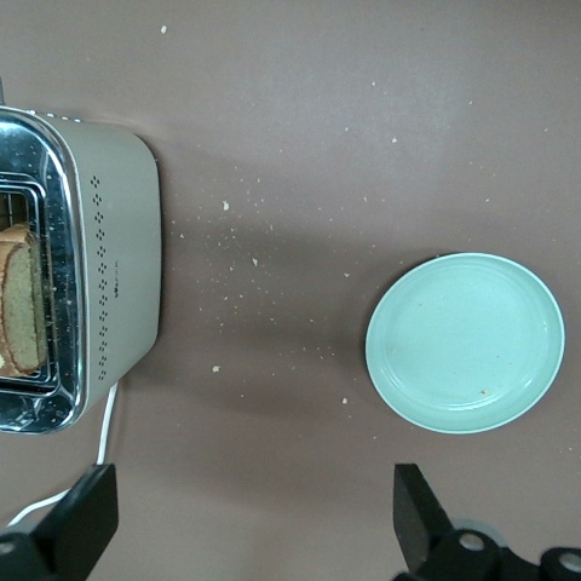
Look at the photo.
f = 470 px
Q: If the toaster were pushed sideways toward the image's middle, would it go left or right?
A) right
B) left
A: A
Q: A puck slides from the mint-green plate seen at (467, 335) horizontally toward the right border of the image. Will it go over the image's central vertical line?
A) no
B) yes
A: A
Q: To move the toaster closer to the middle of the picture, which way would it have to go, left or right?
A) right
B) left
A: A
